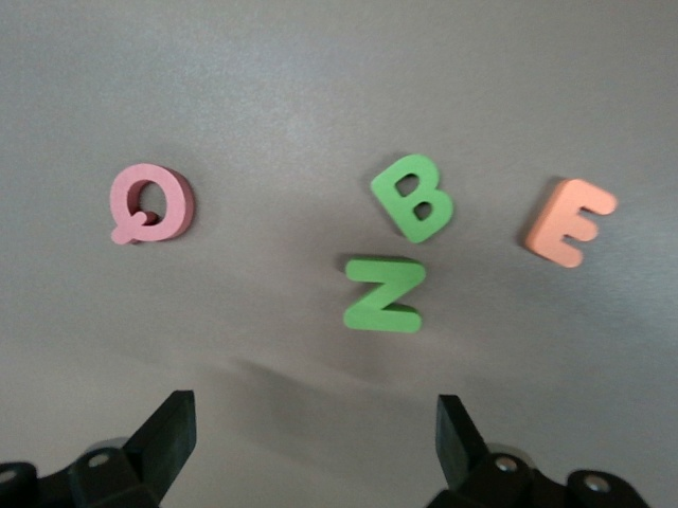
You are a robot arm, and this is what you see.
Looking at this photo, what's the depth of the green letter at (375, 311)? Roughly is fine. Reply in plain English.
Answer:
17cm from the camera.
Relative to the hand, does the green letter at (375, 311) fall on the left or right? Reply in plain English.
Answer:
Confirmed: right.
